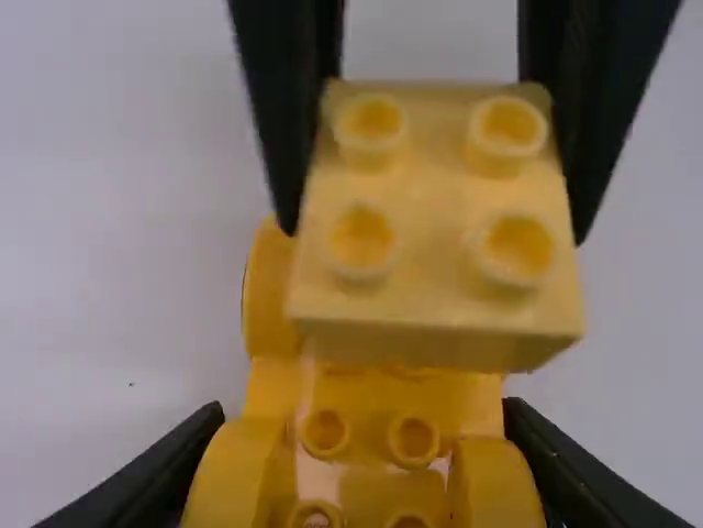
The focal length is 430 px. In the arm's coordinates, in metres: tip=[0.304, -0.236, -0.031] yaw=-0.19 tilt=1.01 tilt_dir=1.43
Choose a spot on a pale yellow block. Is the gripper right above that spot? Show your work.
Pale yellow block: at (434, 208)
Spot straight below the gripper: (363, 424)
Error right in the image ≈ 0.013 m
Error up in the image ≈ 0.012 m
Image right, in the arm's axes = (cos(yaw), sin(yaw)) = (cos(-0.19), sin(-0.19)) = (0.982, -0.189)
Image up, in the arm's axes = (-sin(yaw), cos(yaw)) = (0.189, 0.982)
Move = error right × image right + error up × image up = 0.013 × (0.982, -0.189) + 0.012 × (0.189, 0.982) = (0.015, 0.009) m
Goal = tip + move = (0.304, -0.236) + (0.015, 0.009) = (0.319, -0.227) m
Distance to move = √(0.015² + 0.009²) = 0.017 m
Lined up (within 0.02 m)? 0.017 < 0.02, so yes
